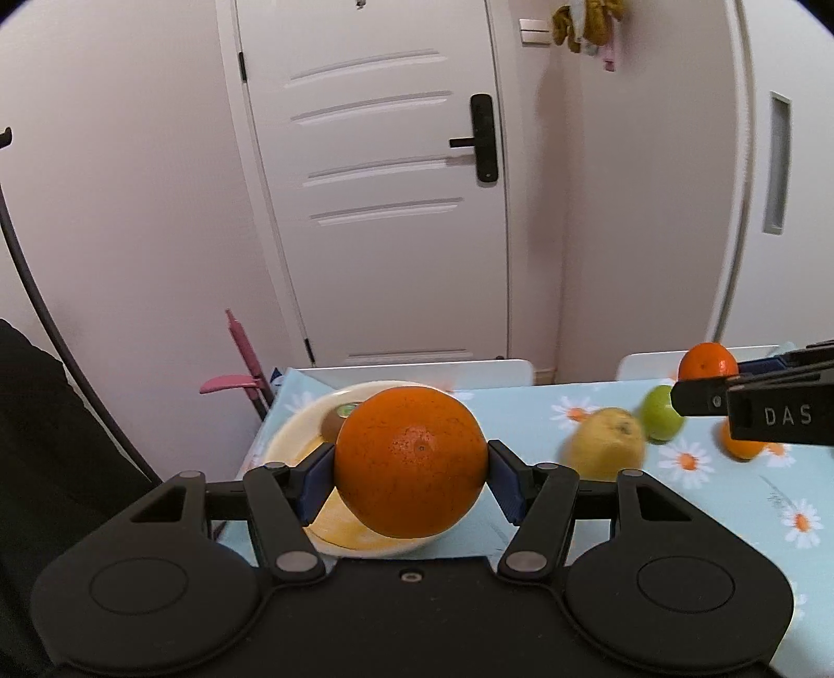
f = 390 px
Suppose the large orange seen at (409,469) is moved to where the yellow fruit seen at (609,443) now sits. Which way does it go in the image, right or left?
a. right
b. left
a.
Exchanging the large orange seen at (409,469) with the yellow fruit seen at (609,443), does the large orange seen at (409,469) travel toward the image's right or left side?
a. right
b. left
a.
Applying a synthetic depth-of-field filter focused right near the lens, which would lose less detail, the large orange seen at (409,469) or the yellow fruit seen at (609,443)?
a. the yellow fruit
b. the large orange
b.
